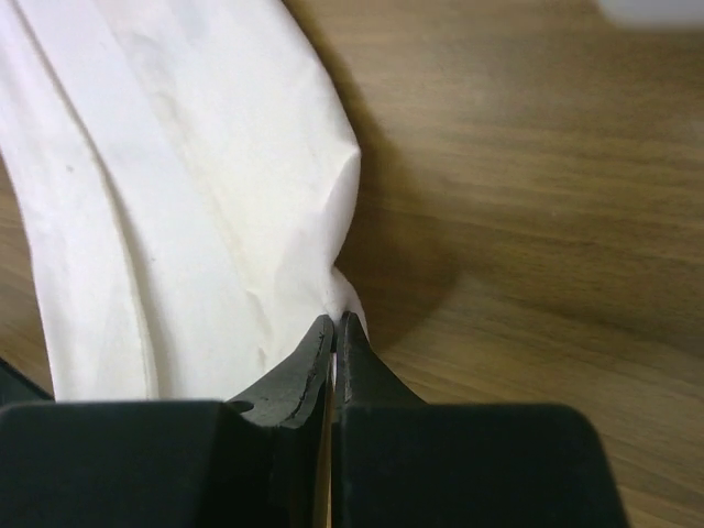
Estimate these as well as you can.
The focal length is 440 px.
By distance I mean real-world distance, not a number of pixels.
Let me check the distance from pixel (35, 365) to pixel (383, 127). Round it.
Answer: around 49 centimetres
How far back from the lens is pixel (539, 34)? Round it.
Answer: around 14 centimetres
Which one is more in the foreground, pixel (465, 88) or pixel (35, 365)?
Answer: pixel (465, 88)
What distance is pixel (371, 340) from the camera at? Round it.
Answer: around 21 centimetres
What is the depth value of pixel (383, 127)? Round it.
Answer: around 18 centimetres
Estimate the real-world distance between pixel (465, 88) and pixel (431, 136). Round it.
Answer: around 2 centimetres
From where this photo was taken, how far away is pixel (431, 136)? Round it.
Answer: around 17 centimetres
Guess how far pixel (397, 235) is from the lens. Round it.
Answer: around 19 centimetres
